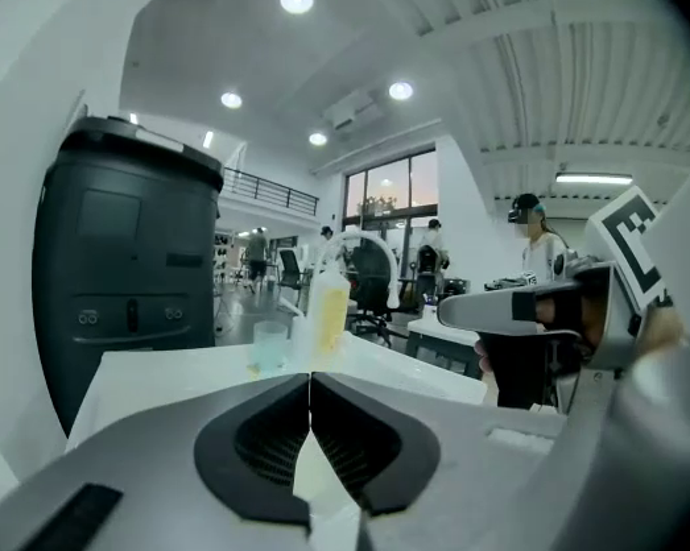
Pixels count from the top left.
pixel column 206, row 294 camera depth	55.0 cm
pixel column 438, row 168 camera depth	432.1 cm
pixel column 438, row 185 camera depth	434.5 cm
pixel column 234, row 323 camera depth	227.1 cm
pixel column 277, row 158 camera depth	533.5 cm
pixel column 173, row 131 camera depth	308.8 cm
